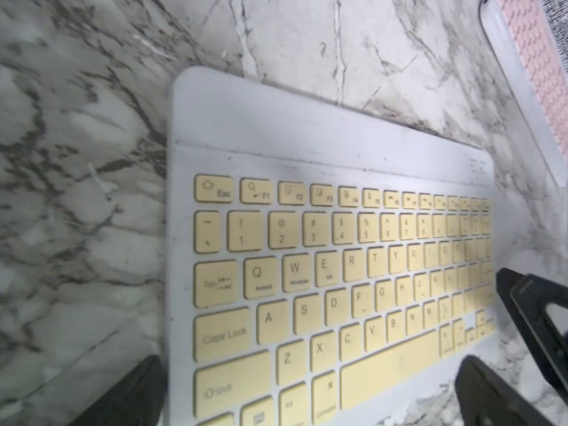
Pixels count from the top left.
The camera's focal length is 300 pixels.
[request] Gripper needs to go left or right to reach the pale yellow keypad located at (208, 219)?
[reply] I'd say left.
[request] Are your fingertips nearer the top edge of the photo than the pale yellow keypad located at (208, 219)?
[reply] No.
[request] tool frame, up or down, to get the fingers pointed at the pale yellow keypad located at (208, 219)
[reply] Shift up.
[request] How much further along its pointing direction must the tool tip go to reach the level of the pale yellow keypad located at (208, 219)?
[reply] 0.026 m.
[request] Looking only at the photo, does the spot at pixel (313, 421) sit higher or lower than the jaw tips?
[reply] The spot at pixel (313, 421) is lower in the photo.
